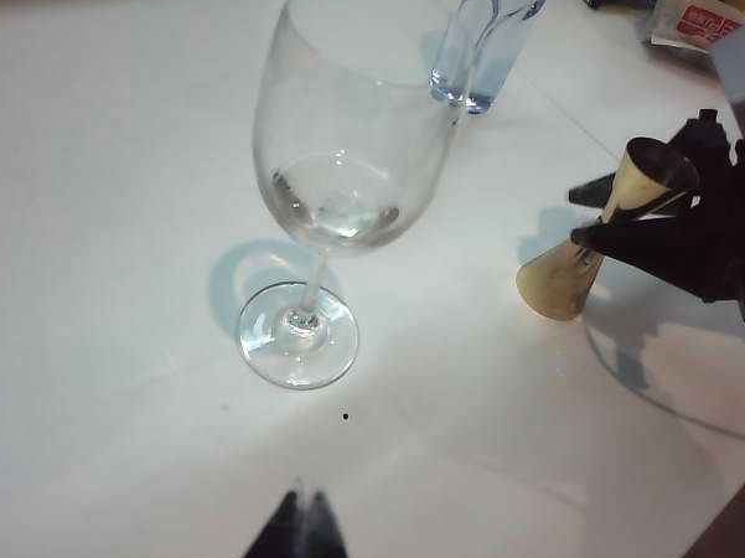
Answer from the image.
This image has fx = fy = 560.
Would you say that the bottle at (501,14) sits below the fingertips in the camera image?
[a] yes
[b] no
b
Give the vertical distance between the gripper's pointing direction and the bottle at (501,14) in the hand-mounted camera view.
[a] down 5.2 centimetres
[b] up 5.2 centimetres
b
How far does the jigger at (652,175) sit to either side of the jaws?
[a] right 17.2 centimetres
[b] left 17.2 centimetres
a
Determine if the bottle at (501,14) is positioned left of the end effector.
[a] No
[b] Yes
a
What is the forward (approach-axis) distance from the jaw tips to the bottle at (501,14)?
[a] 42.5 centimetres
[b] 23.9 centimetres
a
